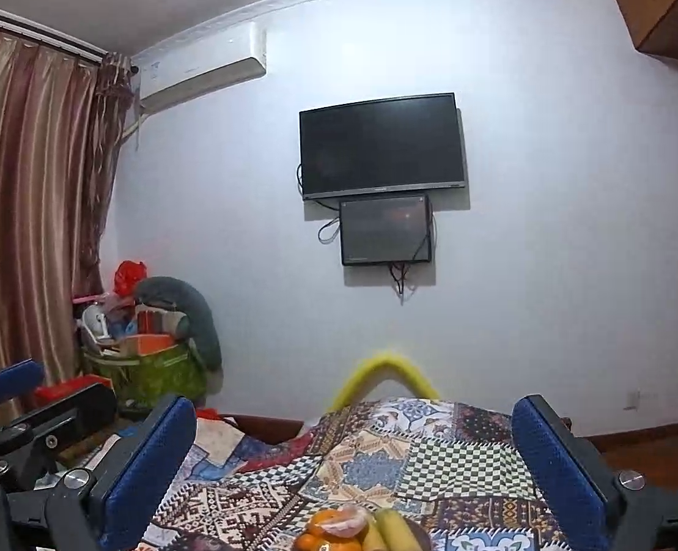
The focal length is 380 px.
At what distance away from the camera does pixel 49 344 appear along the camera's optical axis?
1.48m

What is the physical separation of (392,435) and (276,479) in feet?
0.90

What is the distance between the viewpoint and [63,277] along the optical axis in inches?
65.05

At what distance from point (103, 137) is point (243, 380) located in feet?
5.62

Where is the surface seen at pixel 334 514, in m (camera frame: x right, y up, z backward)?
(-0.009, -0.343, -0.468)

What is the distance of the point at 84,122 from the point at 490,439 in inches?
99.90

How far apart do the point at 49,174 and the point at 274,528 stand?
80.96 inches

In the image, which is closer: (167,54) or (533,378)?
(533,378)

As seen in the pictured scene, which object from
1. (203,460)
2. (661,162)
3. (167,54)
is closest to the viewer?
(203,460)

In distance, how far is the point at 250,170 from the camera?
1851 mm

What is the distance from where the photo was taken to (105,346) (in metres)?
1.66

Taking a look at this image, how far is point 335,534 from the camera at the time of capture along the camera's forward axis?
38.8 centimetres

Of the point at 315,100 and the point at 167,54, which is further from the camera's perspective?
the point at 167,54

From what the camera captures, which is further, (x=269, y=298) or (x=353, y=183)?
(x=269, y=298)

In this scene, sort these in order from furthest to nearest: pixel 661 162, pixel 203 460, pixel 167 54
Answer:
pixel 167 54 → pixel 661 162 → pixel 203 460

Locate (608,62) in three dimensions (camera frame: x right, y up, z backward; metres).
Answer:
(1.323, 1.093, -1.302)

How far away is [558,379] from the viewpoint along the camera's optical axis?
1489 mm

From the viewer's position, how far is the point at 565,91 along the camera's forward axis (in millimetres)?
1393

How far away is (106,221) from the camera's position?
2074 millimetres

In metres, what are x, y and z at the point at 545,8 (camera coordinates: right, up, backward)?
(1.036, 1.396, -1.371)

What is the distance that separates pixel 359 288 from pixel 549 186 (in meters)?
0.99

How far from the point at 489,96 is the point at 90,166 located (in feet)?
7.25

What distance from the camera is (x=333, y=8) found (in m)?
1.68
